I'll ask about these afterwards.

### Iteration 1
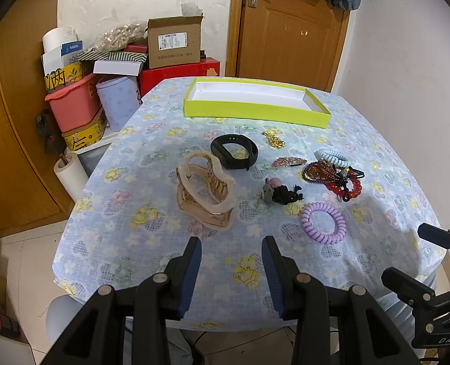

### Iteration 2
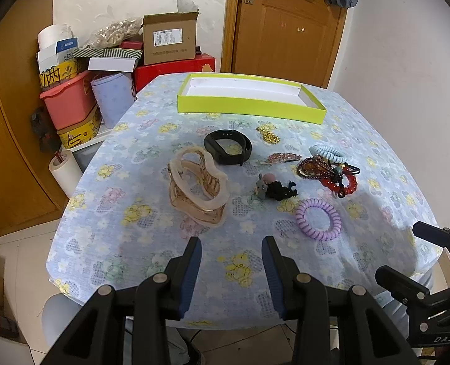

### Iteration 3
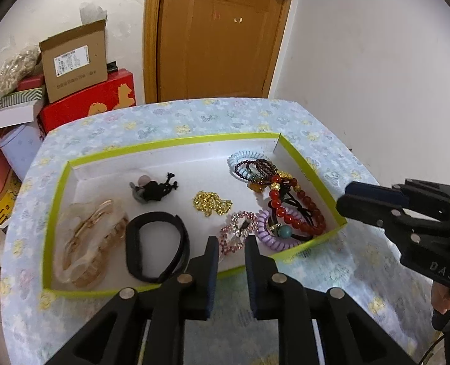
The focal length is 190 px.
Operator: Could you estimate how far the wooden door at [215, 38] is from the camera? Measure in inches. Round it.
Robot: 31 inches
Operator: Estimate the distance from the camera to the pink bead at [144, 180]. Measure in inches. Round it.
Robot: 7 inches
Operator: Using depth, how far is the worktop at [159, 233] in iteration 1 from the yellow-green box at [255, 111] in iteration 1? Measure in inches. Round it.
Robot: 10 inches
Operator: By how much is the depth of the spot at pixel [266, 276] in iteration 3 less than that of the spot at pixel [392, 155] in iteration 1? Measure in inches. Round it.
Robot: 9 inches
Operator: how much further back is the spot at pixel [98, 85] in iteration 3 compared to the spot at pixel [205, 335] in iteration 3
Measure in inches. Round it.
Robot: 16 inches
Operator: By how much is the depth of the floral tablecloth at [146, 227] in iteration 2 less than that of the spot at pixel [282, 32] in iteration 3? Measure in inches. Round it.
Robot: 32 inches
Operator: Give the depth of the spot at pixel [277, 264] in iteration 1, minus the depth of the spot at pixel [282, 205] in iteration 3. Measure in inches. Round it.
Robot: -5 inches
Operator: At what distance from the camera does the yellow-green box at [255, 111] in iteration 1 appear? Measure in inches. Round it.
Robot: 12 inches
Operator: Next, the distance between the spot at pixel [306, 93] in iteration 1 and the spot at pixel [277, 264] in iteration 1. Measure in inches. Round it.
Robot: 18 inches
